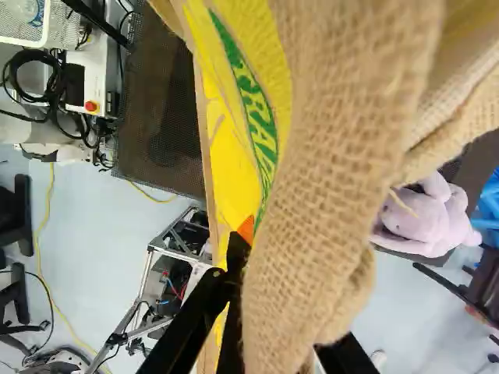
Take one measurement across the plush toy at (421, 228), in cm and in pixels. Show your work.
Actual size: about 16.1 cm
Endpoints: (408, 188), (432, 257)
Size in pixels = sqrt((432 - 408)^2 + (257 - 188)^2) = 73 px
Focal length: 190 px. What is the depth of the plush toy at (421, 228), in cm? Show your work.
Distance = focal length * actual size / size in pixels = 190 * 16.1 / 73 = 41.9 cm
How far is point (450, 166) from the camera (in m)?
0.526
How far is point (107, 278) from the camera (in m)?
1.335
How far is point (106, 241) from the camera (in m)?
1.264
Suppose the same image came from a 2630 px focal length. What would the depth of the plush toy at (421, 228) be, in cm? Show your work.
Distance = focal length * actual size / size in pixels = 2630 * 16.1 / 73 = 580.0 cm
